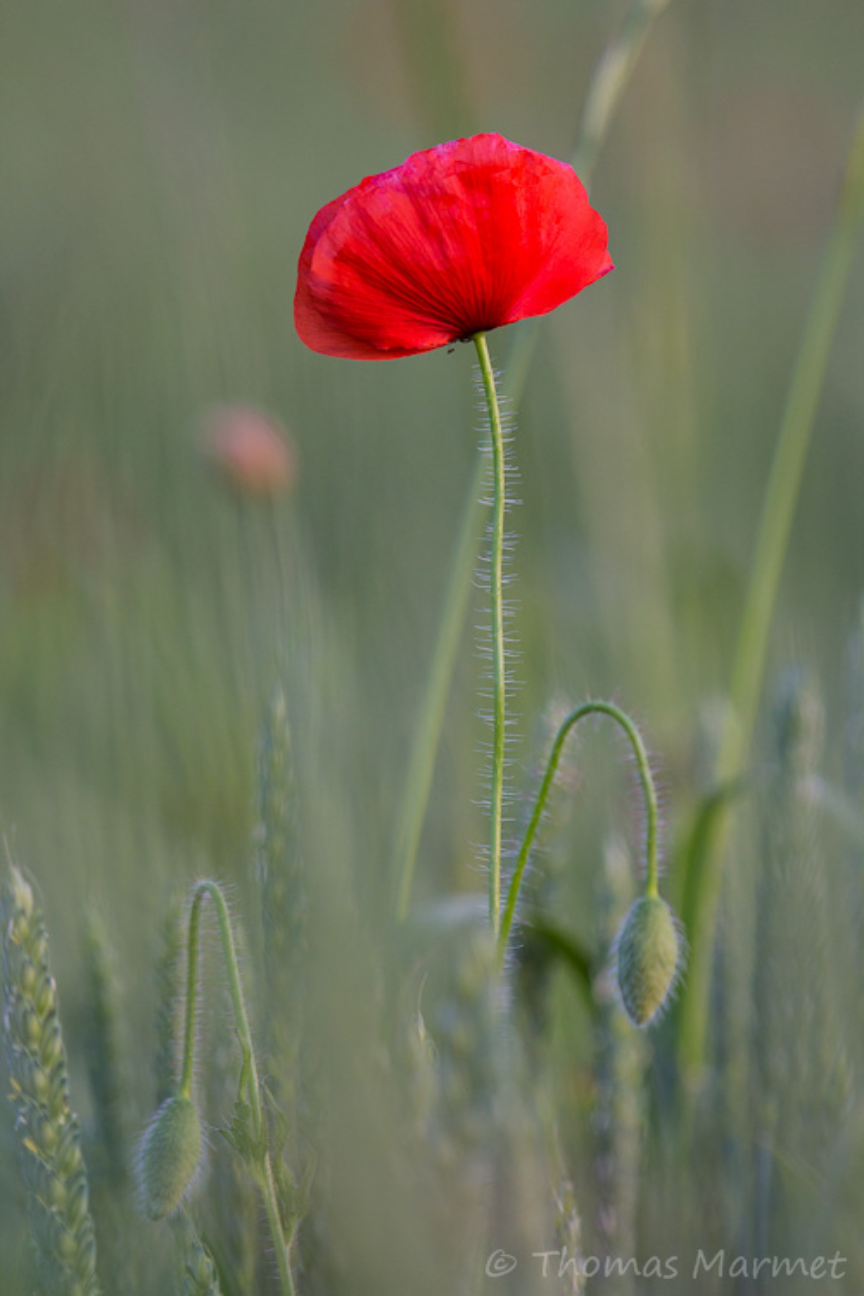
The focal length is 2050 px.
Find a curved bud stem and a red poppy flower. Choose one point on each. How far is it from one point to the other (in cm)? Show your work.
Curved bud stem: pixel (546, 788), depth ~ 37.3 cm
Red poppy flower: pixel (446, 249), depth ~ 35.2 cm
Gap in the image plane ~ 9.6 cm
Depth gap = 37.3 - 35.2 = 2.1 cm
Total distance = sqrt(gap in the image plane**2 + depth gap**2) = sqrt(9.6**2 + 2.1**2) = 9.8 cm
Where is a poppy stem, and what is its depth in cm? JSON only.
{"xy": [495, 640], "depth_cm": 36.2}
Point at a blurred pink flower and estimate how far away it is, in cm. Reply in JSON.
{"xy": [249, 450], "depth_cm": 63.8}
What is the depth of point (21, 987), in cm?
32.7
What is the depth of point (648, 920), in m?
0.367
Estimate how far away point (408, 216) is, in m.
0.348
